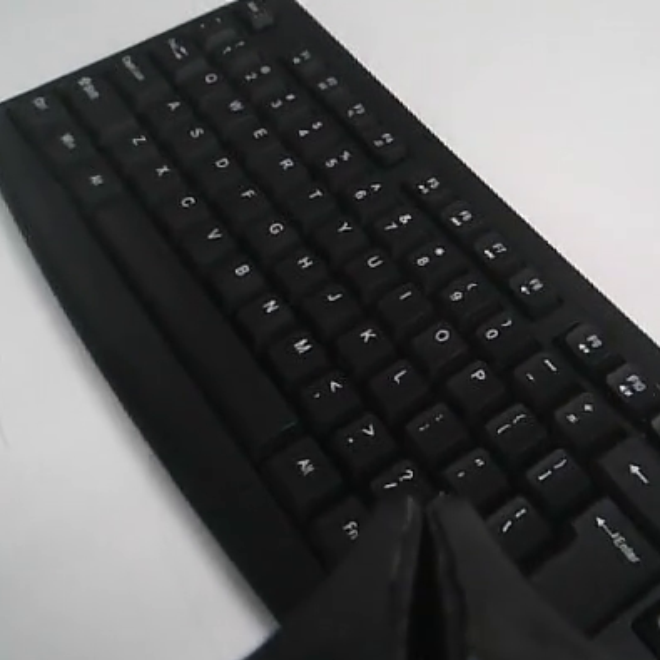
Are the gripper fingertips closer than 12 cm to the keyboard at (321, 318)?

no

